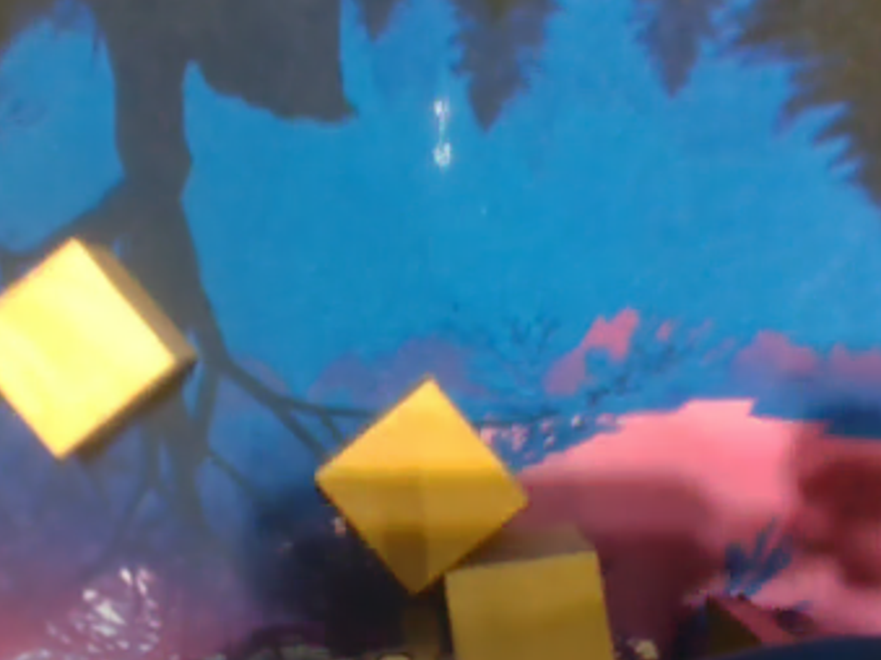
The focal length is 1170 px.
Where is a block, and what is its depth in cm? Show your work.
Location: (76, 346)
Edges: (21, 278), (129, 411)
Size in pixels = sqrt((129 - 21)^2 + (411 - 278)^2) = 171 px
Actual size ≈ 3.2 cm
Distance from the camera = focal length * actual size / size in pixels = 1170 * 3.2 / 171 = 21.9 cm
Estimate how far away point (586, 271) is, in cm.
24.9
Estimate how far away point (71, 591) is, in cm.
25.3
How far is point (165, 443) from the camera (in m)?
0.251
